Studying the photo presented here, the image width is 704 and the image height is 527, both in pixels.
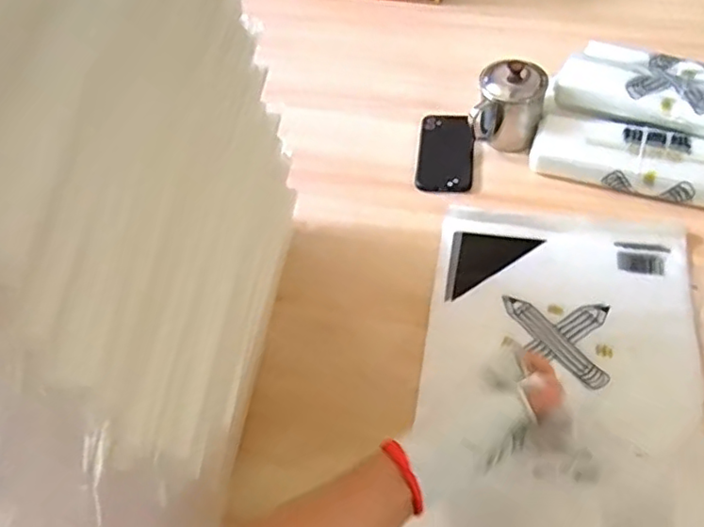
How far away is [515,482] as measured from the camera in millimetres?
533

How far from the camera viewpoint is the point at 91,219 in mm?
302

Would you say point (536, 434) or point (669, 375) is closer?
point (536, 434)

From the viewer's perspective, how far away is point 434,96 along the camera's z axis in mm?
913

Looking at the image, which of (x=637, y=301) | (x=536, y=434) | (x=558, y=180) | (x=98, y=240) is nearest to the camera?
(x=98, y=240)

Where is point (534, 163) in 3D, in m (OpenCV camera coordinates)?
(0.244, -0.132, 0.793)

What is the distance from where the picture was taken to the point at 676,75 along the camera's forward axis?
2.599ft

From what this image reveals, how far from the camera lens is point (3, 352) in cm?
24.8

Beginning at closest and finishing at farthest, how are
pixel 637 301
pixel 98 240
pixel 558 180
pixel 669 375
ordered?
pixel 98 240
pixel 669 375
pixel 637 301
pixel 558 180

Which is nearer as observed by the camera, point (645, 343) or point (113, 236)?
point (113, 236)

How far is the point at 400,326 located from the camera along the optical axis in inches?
26.90

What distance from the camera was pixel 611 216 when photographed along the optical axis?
73.4 centimetres

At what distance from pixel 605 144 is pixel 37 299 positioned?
70.2 centimetres

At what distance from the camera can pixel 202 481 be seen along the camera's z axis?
1.571ft

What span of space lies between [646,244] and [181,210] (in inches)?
21.44

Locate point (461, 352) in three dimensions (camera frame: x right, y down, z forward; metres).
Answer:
(0.122, 0.098, 0.658)

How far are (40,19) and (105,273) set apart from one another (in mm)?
113

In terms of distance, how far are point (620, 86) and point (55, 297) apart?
72.6 cm

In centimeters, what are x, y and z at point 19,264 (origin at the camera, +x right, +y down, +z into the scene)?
(-12.4, 0.1, 25.4)

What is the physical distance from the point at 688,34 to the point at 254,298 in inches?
34.20

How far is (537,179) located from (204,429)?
0.54 meters

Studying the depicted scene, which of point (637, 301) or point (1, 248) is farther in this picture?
point (637, 301)

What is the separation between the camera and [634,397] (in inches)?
22.89
